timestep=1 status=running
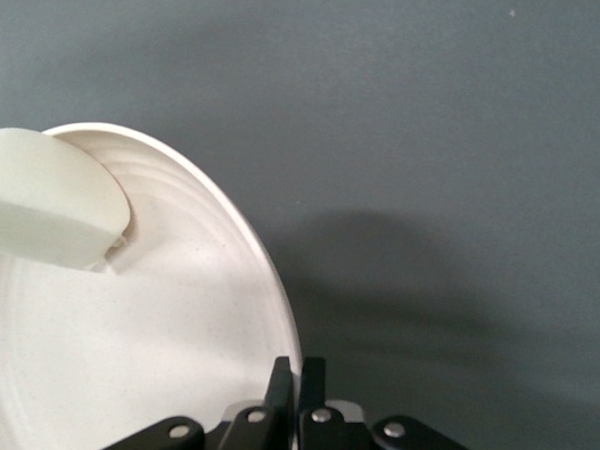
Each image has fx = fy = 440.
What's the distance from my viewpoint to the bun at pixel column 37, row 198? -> Approximately 166 mm
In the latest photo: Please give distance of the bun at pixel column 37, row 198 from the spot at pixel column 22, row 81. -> Approximately 347 mm
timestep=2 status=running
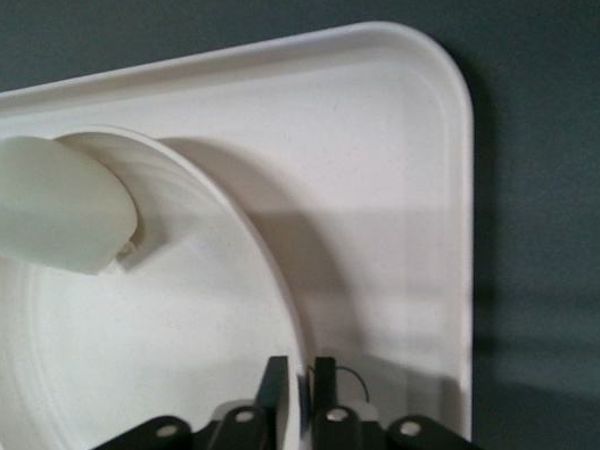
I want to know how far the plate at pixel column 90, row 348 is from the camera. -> Approximately 222 mm
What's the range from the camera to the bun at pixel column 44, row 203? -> Approximately 167 mm
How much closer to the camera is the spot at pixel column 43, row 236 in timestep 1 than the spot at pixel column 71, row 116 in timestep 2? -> 49 mm
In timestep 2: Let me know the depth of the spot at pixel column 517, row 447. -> Approximately 142 mm
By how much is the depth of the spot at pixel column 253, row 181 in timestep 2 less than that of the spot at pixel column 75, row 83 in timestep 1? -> 216 mm
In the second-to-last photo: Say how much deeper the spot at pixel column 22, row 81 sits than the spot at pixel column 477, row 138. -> Approximately 217 mm
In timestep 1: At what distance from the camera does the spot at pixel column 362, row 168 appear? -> Approximately 256 mm
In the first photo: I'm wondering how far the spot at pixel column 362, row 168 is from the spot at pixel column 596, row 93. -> Approximately 119 mm
